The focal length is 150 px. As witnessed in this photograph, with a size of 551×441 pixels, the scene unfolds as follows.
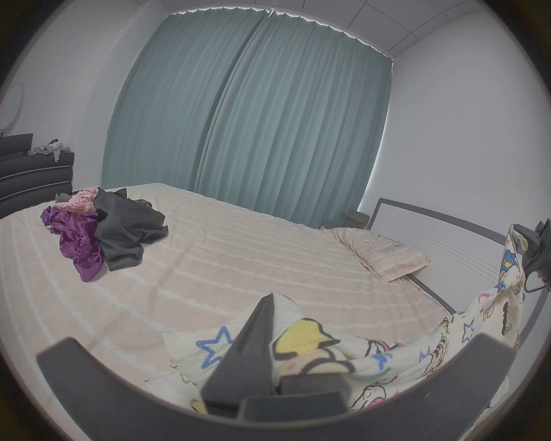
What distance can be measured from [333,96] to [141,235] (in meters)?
1.867

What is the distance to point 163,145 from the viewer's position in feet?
4.154

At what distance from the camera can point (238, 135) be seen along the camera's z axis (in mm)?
1283

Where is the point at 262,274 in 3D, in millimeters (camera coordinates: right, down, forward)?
(-35, 162, 427)

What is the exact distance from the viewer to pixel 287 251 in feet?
2.090

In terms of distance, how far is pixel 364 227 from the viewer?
4.299 ft

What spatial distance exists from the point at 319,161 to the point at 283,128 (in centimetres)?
47.9

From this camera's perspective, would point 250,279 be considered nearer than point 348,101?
Yes

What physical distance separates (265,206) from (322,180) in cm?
62.8

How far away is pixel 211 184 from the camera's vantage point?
1398 millimetres

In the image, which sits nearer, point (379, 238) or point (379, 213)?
point (379, 238)

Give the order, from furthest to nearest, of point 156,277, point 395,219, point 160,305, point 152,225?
point 395,219 → point 152,225 → point 156,277 → point 160,305

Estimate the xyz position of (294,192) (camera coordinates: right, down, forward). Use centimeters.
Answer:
(20.1, -27.6, 145.5)

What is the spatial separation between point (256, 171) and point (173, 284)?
1270mm

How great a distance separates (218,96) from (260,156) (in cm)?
77.1

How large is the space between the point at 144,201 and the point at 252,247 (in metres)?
0.486

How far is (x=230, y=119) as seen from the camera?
1230 millimetres

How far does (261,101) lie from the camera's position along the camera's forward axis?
3.928 ft

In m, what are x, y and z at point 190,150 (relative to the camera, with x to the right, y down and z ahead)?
(-0.839, -0.707, 1.290)

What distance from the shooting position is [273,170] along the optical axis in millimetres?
1393

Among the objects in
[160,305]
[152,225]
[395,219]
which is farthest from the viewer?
[395,219]

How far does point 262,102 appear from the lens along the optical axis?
3.940ft

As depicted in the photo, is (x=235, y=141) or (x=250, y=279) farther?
(x=235, y=141)
